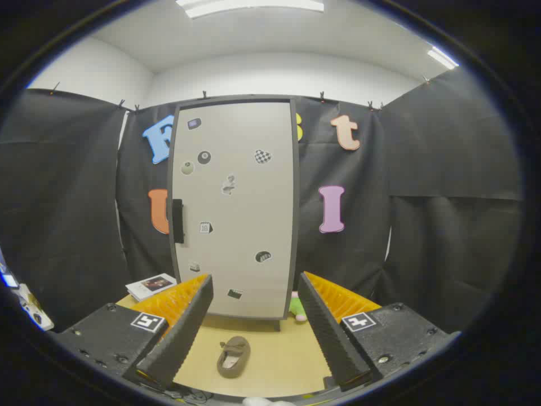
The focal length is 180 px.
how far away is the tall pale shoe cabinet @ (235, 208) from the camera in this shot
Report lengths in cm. ~46 cm
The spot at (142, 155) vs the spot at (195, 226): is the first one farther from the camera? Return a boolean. true
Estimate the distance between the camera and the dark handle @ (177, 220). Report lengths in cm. ~47 cm
